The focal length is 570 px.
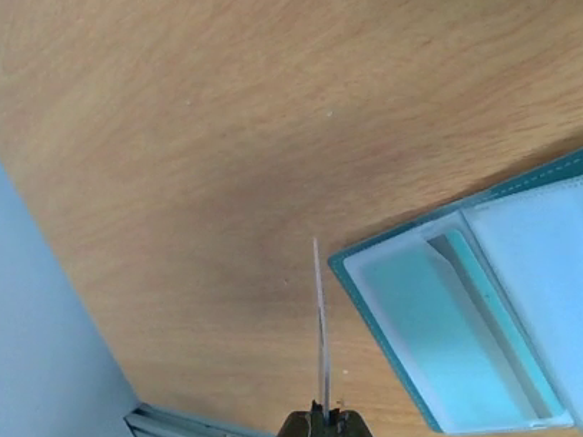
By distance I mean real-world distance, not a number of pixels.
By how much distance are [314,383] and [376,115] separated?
19.1cm

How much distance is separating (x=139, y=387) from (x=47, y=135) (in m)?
0.286

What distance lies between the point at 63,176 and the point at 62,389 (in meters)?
0.293

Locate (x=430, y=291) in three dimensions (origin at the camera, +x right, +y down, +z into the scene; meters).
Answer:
(0.056, 0.030, 0.225)

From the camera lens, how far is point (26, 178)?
546mm

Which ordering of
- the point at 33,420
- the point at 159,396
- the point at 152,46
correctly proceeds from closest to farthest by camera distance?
the point at 152,46 → the point at 159,396 → the point at 33,420

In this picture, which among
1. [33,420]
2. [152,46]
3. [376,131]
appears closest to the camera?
[376,131]

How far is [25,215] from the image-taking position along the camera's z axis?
64.9 cm

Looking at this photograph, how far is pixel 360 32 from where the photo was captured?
20.8 centimetres

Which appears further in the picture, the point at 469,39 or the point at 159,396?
the point at 159,396

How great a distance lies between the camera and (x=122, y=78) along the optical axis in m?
0.340

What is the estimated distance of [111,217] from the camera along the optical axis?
0.447m

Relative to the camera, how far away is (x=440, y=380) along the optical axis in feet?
0.798

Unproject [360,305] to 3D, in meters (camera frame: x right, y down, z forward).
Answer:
(0.033, 0.042, 0.266)

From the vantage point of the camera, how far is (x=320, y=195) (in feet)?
0.864

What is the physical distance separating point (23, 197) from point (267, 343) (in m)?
0.348

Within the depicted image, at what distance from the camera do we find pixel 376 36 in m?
0.204

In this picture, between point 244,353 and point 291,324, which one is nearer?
point 291,324

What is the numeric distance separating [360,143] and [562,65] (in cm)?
8.7

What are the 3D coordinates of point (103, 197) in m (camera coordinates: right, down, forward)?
(-0.143, -0.016, 0.438)

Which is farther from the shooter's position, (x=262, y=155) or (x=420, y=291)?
(x=262, y=155)

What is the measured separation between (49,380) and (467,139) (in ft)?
1.947

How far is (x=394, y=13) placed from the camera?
0.194 meters
